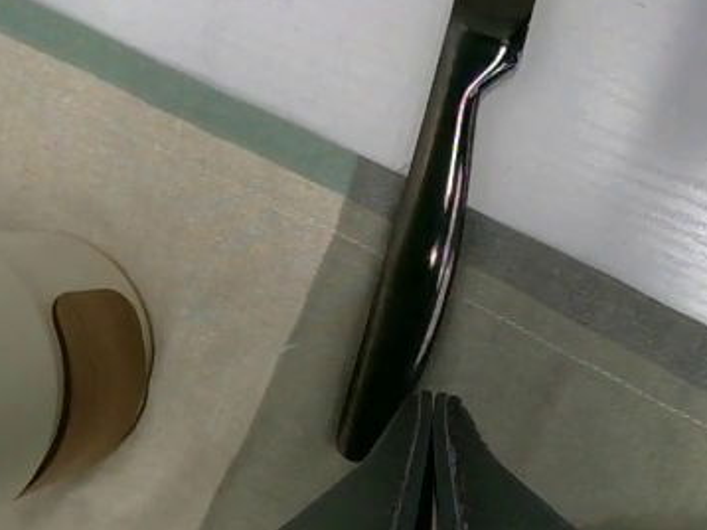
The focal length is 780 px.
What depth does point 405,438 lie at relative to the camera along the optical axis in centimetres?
11.4

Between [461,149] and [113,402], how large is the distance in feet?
0.341

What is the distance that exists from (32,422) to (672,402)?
0.453 feet

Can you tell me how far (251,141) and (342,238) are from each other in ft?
0.110

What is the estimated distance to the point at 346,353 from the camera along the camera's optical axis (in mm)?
192

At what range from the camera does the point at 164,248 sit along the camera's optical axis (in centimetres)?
20.6

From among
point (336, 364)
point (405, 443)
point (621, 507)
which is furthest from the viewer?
point (336, 364)

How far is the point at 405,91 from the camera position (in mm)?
193

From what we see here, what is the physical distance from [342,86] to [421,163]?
30mm

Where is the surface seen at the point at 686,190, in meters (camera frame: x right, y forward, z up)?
(0.076, 0.172, 0.017)

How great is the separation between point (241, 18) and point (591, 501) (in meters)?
0.147

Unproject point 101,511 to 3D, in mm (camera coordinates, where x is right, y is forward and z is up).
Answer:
(-68, 212, -66)

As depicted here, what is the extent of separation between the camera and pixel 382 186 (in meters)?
0.191

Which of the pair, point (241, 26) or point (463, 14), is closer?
point (463, 14)

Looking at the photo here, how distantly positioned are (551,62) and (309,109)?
61mm

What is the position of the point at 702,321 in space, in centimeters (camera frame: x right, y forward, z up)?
(8.0, 17.1, -1.3)

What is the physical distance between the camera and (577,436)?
17.4 centimetres

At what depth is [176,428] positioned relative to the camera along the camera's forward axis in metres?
0.206

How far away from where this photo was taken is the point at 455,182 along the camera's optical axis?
0.601 feet

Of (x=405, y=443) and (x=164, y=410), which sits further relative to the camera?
(x=164, y=410)

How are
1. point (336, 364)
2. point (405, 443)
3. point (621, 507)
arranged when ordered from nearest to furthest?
point (405, 443) < point (621, 507) < point (336, 364)

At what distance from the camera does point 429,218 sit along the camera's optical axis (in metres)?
0.184

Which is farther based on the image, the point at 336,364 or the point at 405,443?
the point at 336,364
